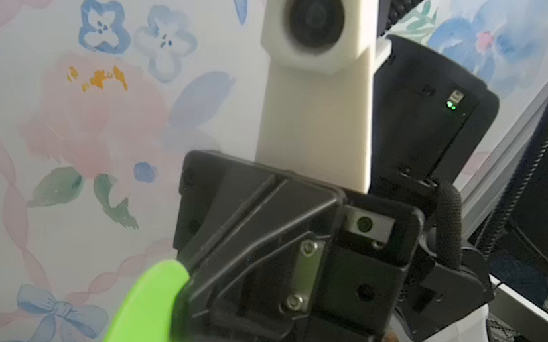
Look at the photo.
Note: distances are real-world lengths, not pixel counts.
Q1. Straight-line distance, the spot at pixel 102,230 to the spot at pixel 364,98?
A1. Best guess: 50.4 centimetres.

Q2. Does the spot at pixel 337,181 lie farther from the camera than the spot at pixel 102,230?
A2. Nope.

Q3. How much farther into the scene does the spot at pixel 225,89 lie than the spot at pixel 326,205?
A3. 40.1 centimetres farther.

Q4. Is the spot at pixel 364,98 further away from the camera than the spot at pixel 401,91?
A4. Nope.

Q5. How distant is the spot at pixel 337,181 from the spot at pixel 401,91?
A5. Approximately 8.9 centimetres.

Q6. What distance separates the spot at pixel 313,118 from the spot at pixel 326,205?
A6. approx 3.4 centimetres

